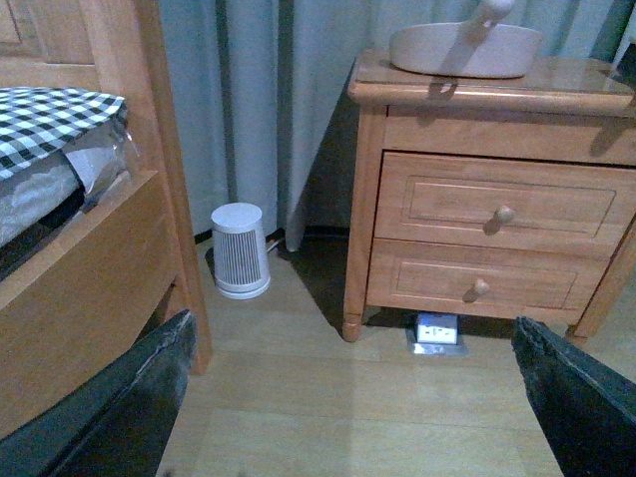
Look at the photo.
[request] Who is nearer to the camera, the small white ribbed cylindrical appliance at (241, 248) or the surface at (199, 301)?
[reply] surface at (199, 301)
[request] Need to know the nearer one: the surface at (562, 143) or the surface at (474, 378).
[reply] surface at (562, 143)
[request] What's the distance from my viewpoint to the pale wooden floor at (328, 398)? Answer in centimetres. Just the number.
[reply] 70
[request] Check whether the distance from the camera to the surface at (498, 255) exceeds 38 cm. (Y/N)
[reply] Y
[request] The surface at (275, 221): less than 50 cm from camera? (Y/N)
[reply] N
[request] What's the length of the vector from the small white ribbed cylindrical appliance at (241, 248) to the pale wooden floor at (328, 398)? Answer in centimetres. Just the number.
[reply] 37
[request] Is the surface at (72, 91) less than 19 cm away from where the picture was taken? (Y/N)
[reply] N
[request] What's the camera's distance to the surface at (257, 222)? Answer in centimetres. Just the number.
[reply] 86
